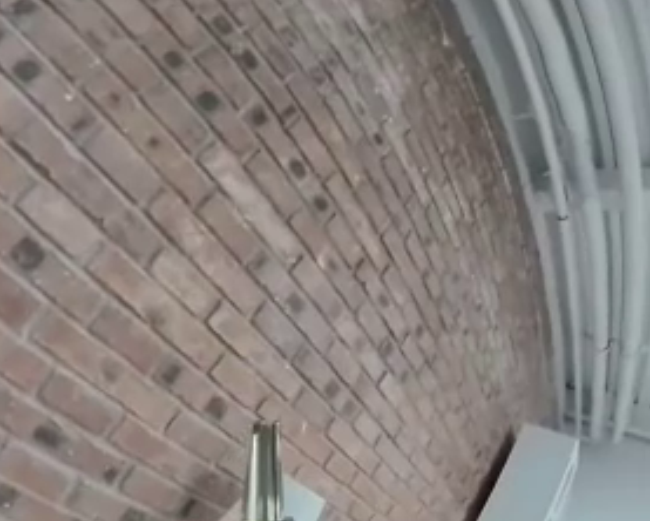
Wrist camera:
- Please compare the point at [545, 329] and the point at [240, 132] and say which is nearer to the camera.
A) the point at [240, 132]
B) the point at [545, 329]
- A) the point at [240, 132]
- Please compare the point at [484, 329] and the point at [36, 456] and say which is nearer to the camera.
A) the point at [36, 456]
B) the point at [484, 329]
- A) the point at [36, 456]
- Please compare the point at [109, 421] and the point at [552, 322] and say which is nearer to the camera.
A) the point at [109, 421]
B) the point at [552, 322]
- A) the point at [109, 421]
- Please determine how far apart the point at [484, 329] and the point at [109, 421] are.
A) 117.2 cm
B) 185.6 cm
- A) 117.2 cm
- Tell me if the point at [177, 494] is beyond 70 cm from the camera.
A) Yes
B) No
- B) No
